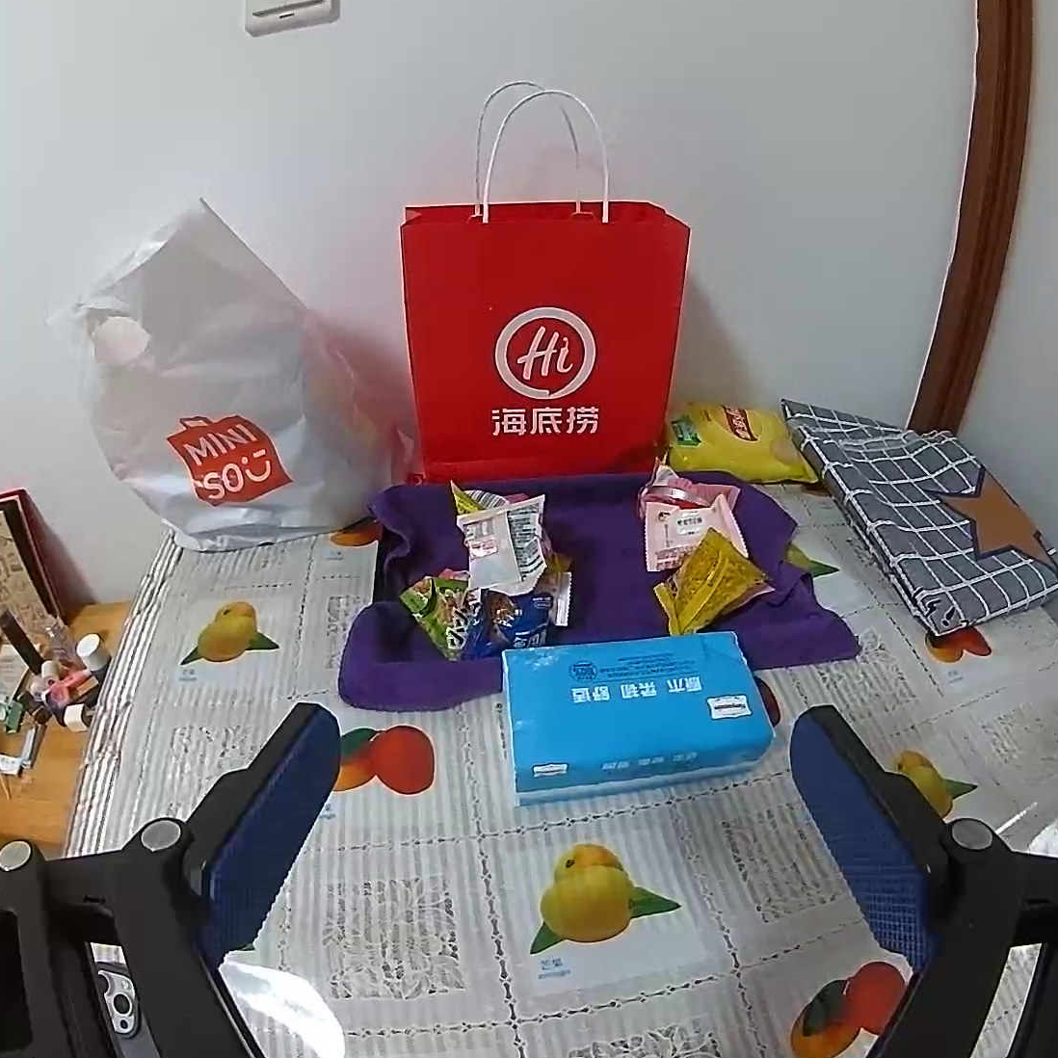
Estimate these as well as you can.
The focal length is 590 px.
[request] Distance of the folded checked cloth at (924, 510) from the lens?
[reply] 56.4 centimetres or so.
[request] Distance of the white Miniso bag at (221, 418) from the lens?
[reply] 39.6 centimetres or so.
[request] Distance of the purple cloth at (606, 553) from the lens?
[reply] 51.4 centimetres or so.
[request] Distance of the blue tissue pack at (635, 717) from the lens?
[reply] 32.6 centimetres or so.
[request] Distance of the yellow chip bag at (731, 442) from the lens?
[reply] 59.5 centimetres or so.
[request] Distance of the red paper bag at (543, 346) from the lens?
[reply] 47.0 centimetres or so.
